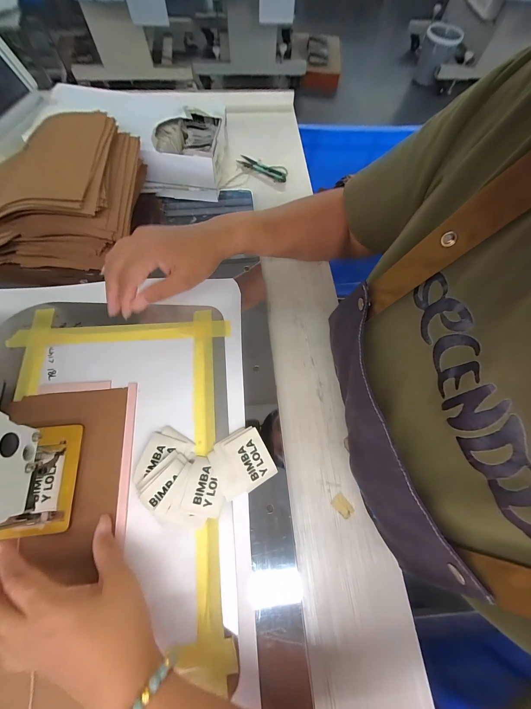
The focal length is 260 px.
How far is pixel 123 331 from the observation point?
1.147 feet

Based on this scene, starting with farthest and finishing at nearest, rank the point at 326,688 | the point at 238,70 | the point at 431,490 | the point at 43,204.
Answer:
1. the point at 238,70
2. the point at 43,204
3. the point at 326,688
4. the point at 431,490

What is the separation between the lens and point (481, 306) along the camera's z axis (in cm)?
17.9

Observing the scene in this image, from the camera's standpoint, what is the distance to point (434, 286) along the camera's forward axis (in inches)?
8.12

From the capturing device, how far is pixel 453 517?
17.7cm

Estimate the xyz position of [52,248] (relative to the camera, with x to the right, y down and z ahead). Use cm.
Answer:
(-28.6, -14.2, 35.2)

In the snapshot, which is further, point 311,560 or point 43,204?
point 43,204

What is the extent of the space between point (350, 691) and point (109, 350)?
0.442m

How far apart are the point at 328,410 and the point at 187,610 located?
25.2 centimetres

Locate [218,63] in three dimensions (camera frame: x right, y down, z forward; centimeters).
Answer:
(-34.9, -216.1, 194.8)

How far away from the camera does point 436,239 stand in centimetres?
20.2

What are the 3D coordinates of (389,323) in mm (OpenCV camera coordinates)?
(110, -27, 232)

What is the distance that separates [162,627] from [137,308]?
1.039 ft

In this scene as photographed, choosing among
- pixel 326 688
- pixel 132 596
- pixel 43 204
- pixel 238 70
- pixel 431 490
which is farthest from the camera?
pixel 238 70

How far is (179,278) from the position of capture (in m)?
0.285

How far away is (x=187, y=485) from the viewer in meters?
0.277

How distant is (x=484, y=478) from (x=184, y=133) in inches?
25.61

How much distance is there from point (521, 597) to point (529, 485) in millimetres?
64

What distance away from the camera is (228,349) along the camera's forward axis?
0.353 m

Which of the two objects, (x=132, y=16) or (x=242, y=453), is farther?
(x=132, y=16)

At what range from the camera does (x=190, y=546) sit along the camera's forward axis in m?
0.271

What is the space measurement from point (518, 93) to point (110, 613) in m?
0.479

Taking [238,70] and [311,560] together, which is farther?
[238,70]
